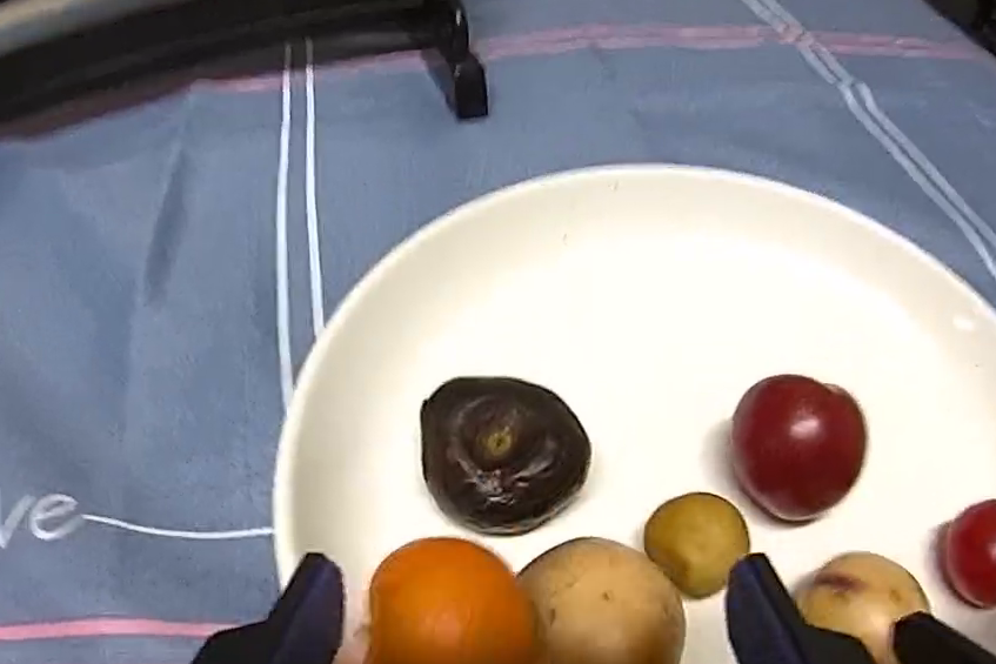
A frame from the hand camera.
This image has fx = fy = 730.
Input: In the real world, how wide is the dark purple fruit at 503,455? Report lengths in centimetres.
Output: 4.6
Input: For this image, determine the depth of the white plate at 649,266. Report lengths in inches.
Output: 10.3
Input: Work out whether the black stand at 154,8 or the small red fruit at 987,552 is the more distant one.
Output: black stand
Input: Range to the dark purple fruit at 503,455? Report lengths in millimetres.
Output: 191
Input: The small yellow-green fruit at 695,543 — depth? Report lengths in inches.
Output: 7.0
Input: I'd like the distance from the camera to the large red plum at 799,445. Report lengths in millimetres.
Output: 185
